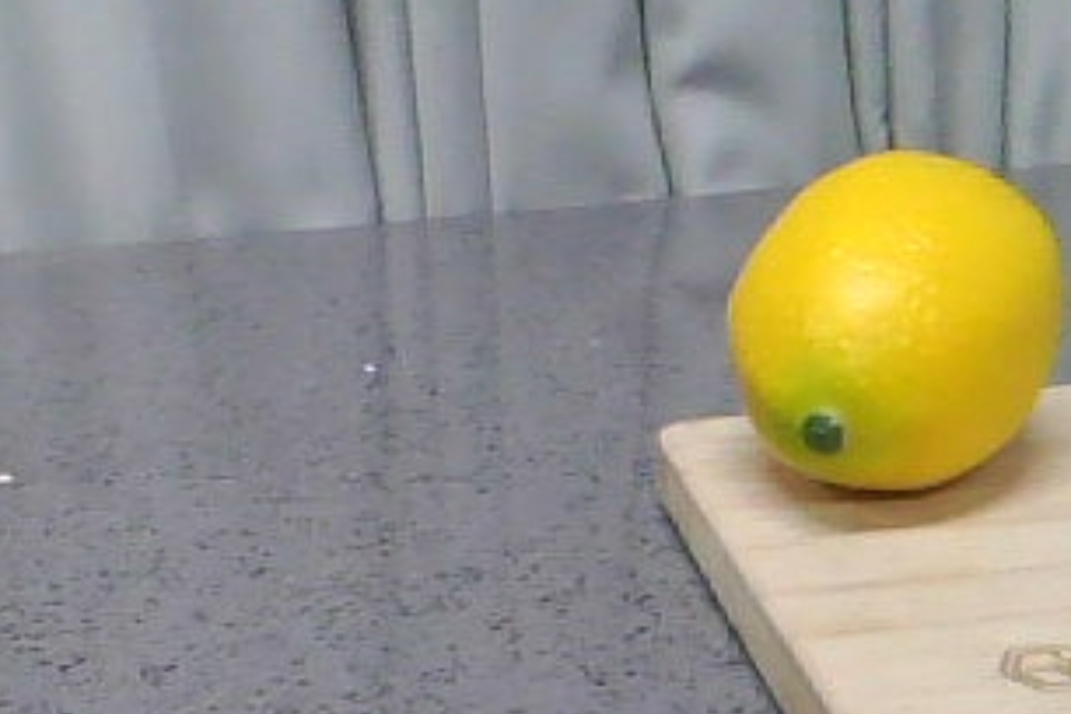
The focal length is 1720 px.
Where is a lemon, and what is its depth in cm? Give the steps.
Position in the image: (901, 299)
Edges: (897, 152), (897, 488)
Size in the image = 488 - 152 = 336 px
Physical size ≈ 7.0 cm
Distance = focal length × physical size / size in the image = 1720 × 7.0 / 336 = 35.8 cm
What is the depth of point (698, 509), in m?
0.370
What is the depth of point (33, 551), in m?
0.421
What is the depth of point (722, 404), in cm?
48.7
